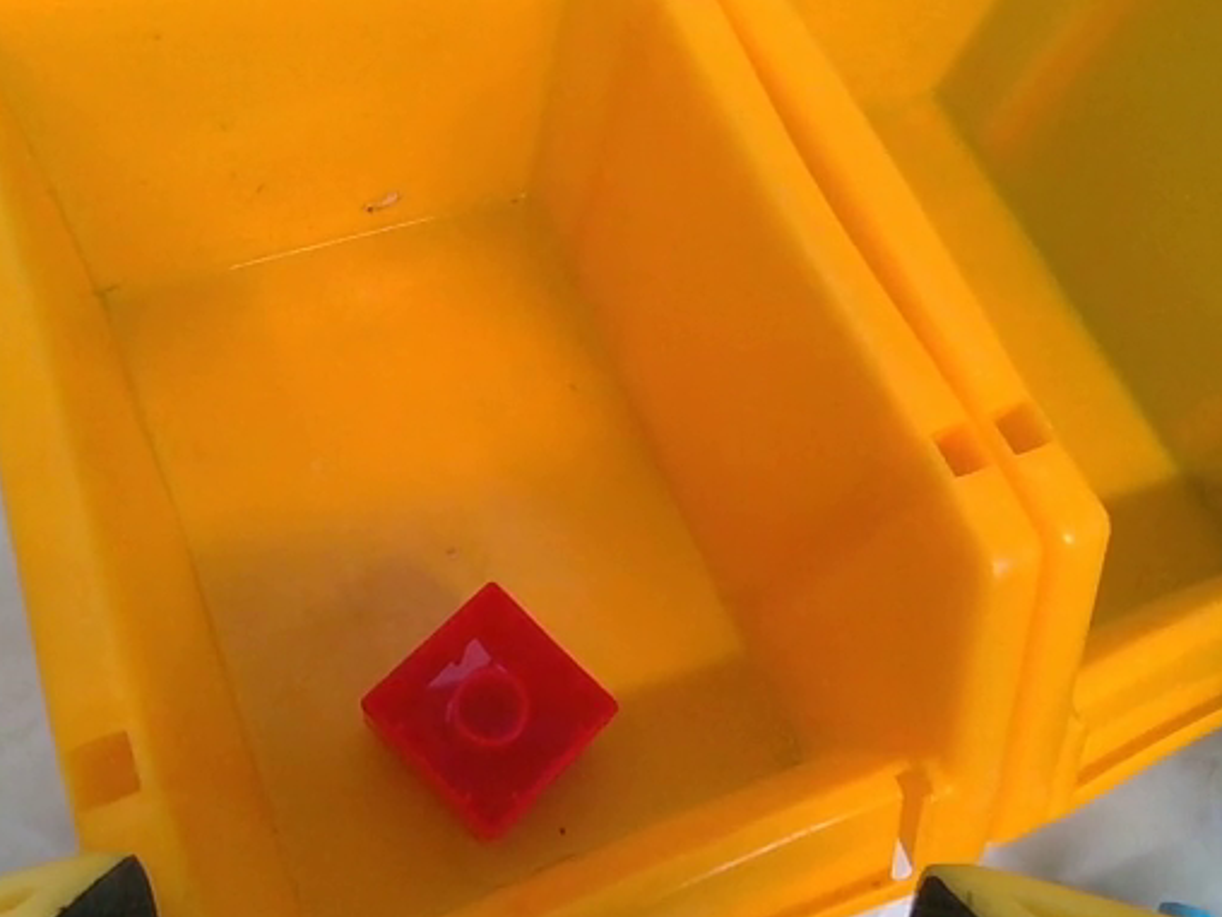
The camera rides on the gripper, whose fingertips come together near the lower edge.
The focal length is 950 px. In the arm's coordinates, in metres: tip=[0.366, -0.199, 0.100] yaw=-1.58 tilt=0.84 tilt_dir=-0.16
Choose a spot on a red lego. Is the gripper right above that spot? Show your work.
Red lego: pixel (491, 711)
Going straight down, the gripper lands at: (478, 915)
Offset right in the image ≈ 0.004 m
Offset up in the image ≈ 0.034 m
Image right, in the arm's axes = (cos(yaw), sin(yaw)) = (cos(-1.58), sin(-1.58)) = (-0.009, -1.000)
Image up, in the arm's axes = (-sin(yaw), cos(yaw)) = (1.000, -0.009)
Move = offset right * image right + offset up * image up = 0.004 * (-0.009, -1.000) + 0.034 * (1.000, -0.009) = (0.034, -0.004) m
New position = tip + move = (0.366, -0.199) + (0.034, -0.004) = (0.400, -0.203) m
Length of the move = sqrt(0.034^2 + (-0.004)^2) = 0.034 m
Lined up (within 0.02 m)? 0.034 >= 0.02, so no
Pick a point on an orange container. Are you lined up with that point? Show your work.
Orange container: pixel (378, 294)
Going straight down, the gripper lands at: (478, 915)
Offset right in the image ≈ -0.021 m
Offset up in the image ≈ 0.132 m
Image right, in the arm's axes = (cos(yaw), sin(yaw)) = (cos(-1.58), sin(-1.58)) = (-0.009, -1.000)
Image up, in the arm's axes = (-sin(yaw), cos(yaw)) = (1.000, -0.009)
Move = offset right * image right + offset up * image up = -0.021 * (-0.009, -1.000) + 0.132 * (1.000, -0.009) = (0.132, 0.020) m
New position = tip + move = (0.366, -0.199) + (0.132, 0.020) = (0.498, -0.179) m
Length of the move = sqrt(0.132^2 + 0.020^2) = 0.134 m
Lined up (within 0.02 m)? 0.134 >= 0.02, so no
